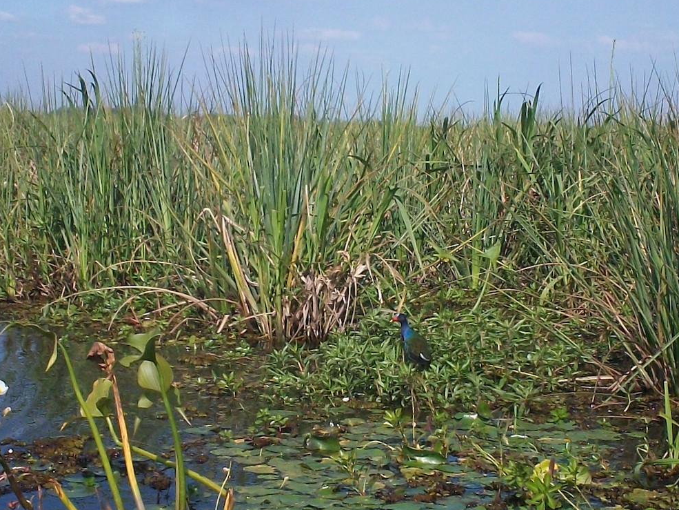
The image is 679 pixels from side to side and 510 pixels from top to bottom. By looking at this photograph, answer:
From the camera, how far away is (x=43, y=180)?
6.09 meters

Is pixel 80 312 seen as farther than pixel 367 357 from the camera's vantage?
Yes

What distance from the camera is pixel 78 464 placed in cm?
349

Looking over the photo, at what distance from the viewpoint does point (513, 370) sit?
14.7ft

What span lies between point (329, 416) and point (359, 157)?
6.06ft

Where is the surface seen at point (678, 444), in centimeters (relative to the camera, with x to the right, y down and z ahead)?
(121, 67, 332)

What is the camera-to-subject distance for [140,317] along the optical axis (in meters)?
5.58

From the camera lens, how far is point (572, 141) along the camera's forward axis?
6.19m

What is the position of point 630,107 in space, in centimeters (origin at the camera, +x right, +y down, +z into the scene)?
(160, -81, 514)

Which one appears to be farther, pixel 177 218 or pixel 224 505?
pixel 177 218

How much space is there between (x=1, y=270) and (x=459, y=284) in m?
3.12

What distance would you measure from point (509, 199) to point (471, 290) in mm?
703

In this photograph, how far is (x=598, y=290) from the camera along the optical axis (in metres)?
5.24

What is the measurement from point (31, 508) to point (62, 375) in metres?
2.22

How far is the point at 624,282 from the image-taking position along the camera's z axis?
4170mm

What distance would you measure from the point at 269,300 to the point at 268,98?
1113 millimetres

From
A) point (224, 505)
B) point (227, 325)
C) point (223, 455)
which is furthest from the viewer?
point (227, 325)

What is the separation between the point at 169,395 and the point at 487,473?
1.55 m

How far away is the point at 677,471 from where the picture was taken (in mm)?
3356

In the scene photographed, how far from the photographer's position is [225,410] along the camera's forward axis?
167 inches

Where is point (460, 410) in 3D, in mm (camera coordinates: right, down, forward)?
(547, 699, 4212)

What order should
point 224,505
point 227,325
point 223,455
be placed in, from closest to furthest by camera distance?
1. point 224,505
2. point 223,455
3. point 227,325

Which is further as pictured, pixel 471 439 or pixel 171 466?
pixel 471 439
